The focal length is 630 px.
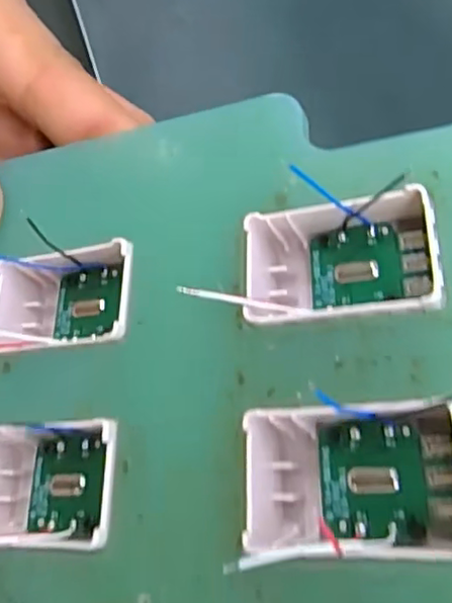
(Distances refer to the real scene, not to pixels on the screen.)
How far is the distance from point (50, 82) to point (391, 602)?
11.5 centimetres

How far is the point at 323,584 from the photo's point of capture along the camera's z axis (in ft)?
0.298

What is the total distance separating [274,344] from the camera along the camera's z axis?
0.102m

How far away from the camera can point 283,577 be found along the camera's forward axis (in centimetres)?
9.3

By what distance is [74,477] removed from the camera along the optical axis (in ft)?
0.399

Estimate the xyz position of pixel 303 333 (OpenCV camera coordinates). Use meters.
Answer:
(0.012, 0.004, 0.100)

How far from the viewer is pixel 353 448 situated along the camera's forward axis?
10.0cm

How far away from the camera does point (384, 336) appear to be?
95 mm

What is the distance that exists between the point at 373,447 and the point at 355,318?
19 mm

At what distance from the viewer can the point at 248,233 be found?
0.108 metres

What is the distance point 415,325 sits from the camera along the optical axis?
0.093 meters

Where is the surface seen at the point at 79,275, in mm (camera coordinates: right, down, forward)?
(-30, -6, 132)

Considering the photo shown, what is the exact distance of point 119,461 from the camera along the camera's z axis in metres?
0.109

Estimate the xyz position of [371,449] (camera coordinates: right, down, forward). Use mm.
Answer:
(22, 21, 99)
